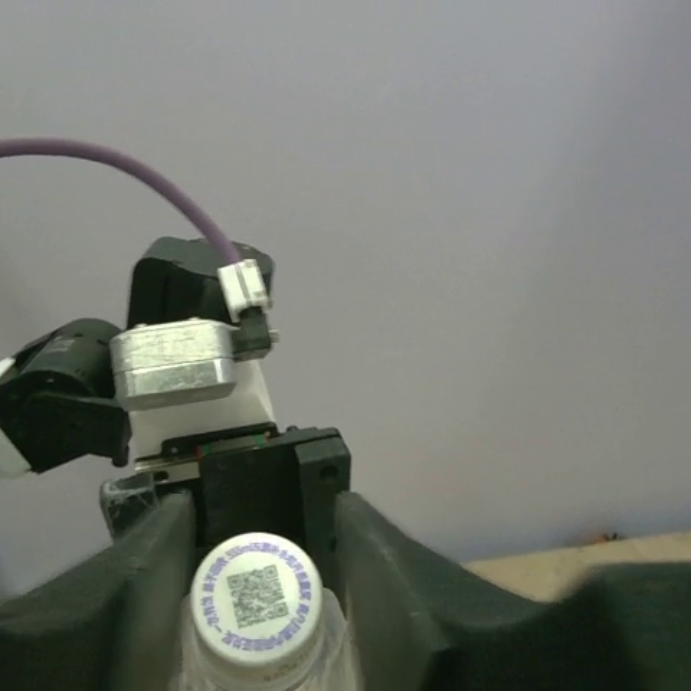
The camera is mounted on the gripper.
lens-to-white cap distance - 14 cm.
